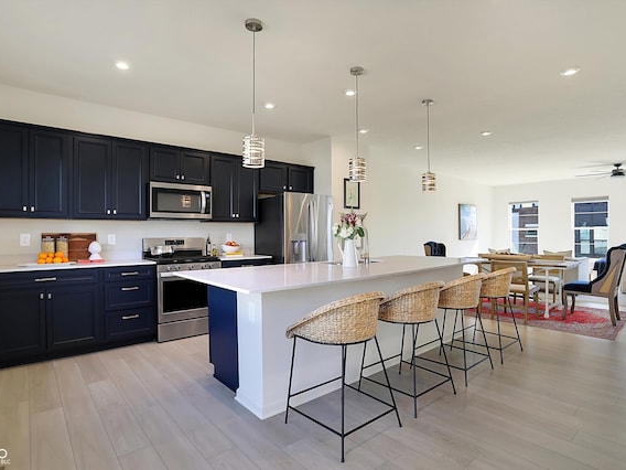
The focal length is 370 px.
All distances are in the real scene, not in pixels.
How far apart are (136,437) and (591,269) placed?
32.1 feet

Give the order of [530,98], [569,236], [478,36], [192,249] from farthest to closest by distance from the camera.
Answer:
[569,236] → [192,249] → [530,98] → [478,36]

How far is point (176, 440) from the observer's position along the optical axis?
2.19 metres

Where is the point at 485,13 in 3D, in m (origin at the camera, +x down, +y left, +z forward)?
(-1.45, -1.13, 2.35)

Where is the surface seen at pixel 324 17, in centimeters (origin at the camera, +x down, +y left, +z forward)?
(-147, -8, 246)

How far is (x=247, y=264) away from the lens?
4901 millimetres

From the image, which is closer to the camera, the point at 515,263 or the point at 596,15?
the point at 596,15

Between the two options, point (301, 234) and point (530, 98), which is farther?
point (301, 234)

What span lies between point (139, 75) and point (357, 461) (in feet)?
11.8

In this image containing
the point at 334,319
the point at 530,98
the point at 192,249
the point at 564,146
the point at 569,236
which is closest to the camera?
the point at 334,319

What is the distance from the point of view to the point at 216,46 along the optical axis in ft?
9.48

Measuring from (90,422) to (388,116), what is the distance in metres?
4.13

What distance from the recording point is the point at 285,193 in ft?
16.3

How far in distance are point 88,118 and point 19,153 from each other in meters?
0.86

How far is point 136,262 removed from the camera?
4.20 metres

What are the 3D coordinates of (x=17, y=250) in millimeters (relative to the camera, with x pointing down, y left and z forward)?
(163, 3020, 3869)

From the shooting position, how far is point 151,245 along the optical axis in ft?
15.1

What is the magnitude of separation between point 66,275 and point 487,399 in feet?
12.8

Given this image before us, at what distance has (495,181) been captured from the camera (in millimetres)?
9655

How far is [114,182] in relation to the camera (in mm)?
4142

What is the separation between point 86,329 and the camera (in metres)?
3.78

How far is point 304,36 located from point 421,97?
1678 millimetres
